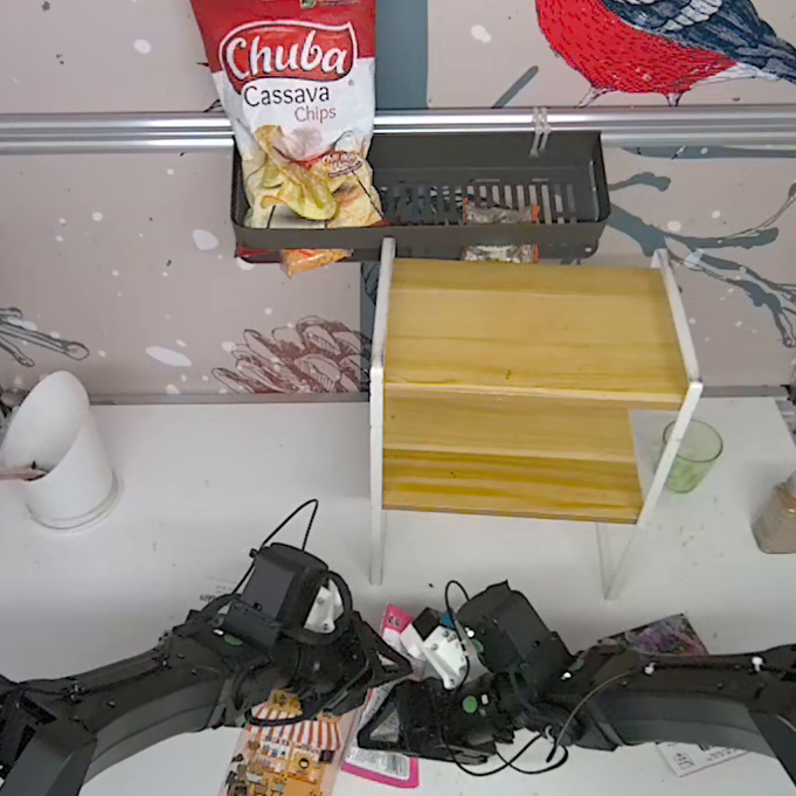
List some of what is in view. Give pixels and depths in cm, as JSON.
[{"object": "brown spice jar", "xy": [791, 512], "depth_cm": 99.9}, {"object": "red Chuba chips bag", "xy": [292, 61], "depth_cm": 83.0}, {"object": "white utensil holder cup", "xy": [49, 423], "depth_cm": 106.0}]
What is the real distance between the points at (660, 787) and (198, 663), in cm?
52.6
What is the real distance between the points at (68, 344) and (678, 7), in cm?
87.9
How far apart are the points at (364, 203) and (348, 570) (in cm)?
42.7
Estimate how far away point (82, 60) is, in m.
0.917
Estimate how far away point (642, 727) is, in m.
0.636
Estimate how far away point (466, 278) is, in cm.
90.4
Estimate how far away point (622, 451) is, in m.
0.959
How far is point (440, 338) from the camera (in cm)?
82.2
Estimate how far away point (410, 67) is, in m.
0.946
